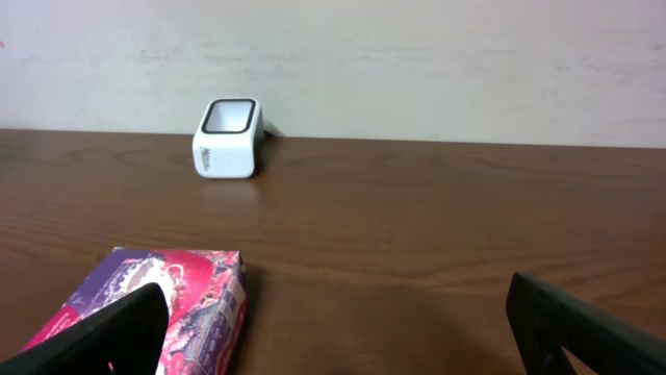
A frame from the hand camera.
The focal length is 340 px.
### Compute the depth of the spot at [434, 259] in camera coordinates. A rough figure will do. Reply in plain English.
The z-distance from the camera to the spot at [434, 259] is 34 centimetres.

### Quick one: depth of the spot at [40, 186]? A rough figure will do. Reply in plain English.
The photo places the spot at [40, 186] at a depth of 49 centimetres.

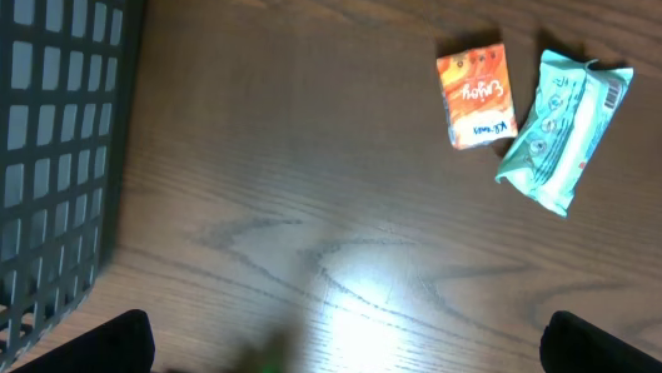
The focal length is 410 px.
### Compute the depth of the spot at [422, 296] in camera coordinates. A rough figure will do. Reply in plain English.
The z-distance from the camera to the spot at [422, 296] is 38 centimetres.

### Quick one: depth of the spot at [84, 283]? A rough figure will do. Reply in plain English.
The photo places the spot at [84, 283] at a depth of 37 centimetres.

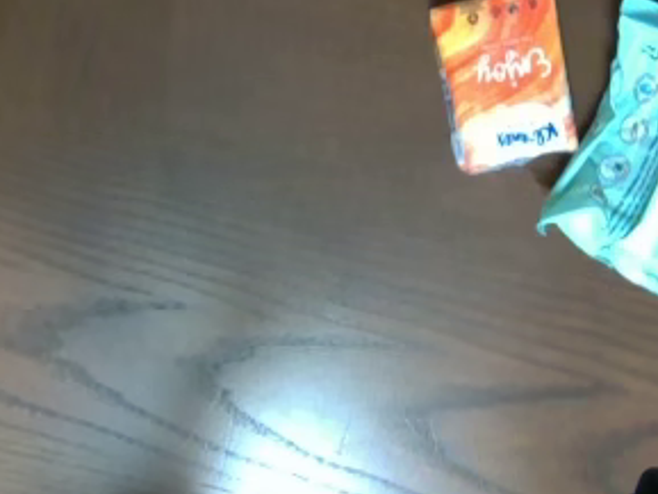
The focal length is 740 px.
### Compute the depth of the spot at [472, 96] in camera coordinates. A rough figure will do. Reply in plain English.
The z-distance from the camera to the spot at [472, 96] is 32 centimetres.

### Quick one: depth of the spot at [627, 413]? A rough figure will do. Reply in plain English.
The photo places the spot at [627, 413] at a depth of 39 centimetres.

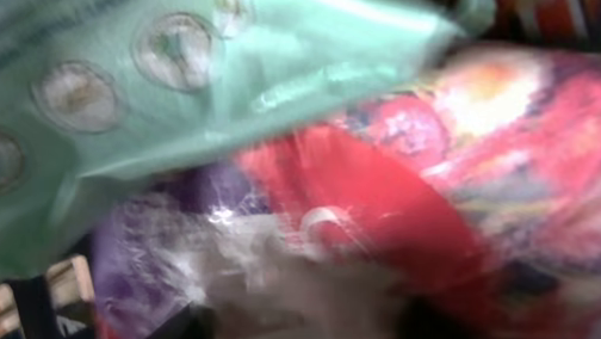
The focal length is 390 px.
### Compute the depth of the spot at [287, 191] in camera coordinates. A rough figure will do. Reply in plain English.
The z-distance from the camera to the spot at [287, 191] is 7 centimetres.

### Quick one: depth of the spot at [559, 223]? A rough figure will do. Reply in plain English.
The photo places the spot at [559, 223] at a depth of 7 centimetres.

